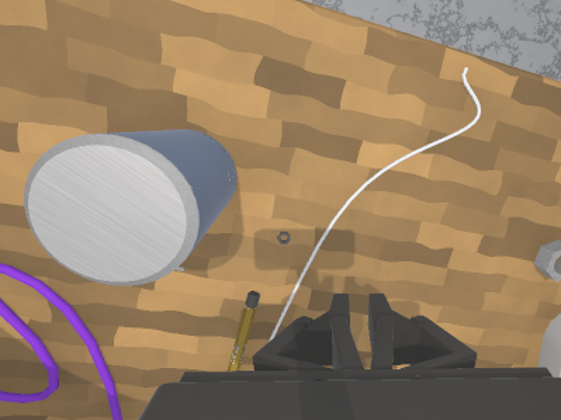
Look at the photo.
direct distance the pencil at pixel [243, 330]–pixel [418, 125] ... 23 centimetres.
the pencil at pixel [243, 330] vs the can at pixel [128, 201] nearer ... The can.
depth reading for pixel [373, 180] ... 26 centimetres.
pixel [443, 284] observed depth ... 29 centimetres.
